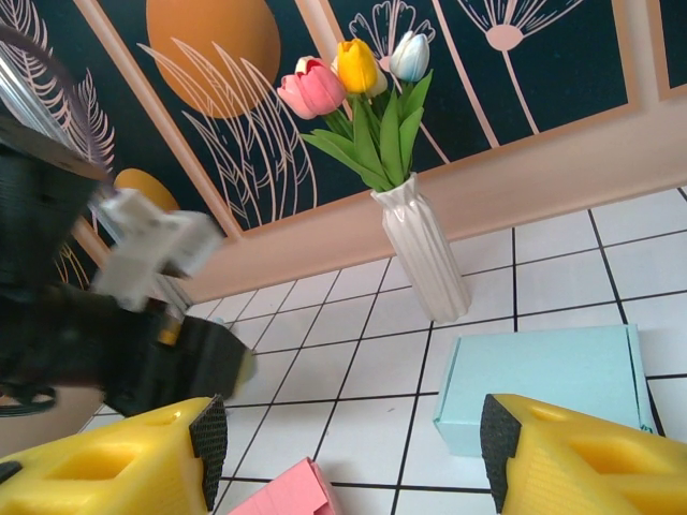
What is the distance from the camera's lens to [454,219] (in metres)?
0.68

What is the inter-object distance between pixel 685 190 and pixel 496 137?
23.6 centimetres

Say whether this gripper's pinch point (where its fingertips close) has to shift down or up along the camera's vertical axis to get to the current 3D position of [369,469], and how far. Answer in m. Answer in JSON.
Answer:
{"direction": "down", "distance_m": 0.158}

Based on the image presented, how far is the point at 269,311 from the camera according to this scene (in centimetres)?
75.7

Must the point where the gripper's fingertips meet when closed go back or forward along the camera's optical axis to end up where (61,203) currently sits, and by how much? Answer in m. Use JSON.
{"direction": "forward", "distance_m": 0.093}

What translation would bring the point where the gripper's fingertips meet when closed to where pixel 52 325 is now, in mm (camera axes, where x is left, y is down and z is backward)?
(151, -2, -122)

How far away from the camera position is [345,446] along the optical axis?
0.43m

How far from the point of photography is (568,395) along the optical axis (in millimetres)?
316

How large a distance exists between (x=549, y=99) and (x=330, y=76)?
0.35 m

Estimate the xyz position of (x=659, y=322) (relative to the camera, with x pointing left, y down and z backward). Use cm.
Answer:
(-28.7, 5.5, -38.0)

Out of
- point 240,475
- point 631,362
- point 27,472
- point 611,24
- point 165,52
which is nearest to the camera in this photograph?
point 27,472

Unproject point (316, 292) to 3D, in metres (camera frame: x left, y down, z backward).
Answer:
(0.047, 0.053, -0.737)

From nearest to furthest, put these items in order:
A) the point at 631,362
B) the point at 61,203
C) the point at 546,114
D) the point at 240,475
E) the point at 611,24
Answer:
the point at 61,203
the point at 631,362
the point at 240,475
the point at 611,24
the point at 546,114

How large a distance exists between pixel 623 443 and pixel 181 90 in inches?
30.95

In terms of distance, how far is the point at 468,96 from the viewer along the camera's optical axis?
581 millimetres

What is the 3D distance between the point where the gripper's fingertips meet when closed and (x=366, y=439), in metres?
0.36

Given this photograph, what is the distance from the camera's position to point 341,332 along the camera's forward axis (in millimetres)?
601

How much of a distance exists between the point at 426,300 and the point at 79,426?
0.64 m

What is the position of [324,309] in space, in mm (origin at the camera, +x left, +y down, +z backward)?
(29, 75, -674)

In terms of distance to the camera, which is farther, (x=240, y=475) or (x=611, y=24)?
(x=611, y=24)

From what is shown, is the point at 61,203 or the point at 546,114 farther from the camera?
the point at 546,114

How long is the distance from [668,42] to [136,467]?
2.130 feet

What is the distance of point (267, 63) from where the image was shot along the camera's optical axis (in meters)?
0.64

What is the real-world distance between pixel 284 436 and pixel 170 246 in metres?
0.30

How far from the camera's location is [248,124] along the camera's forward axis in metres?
0.71

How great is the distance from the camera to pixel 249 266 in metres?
0.89

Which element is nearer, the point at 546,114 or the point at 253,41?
the point at 546,114
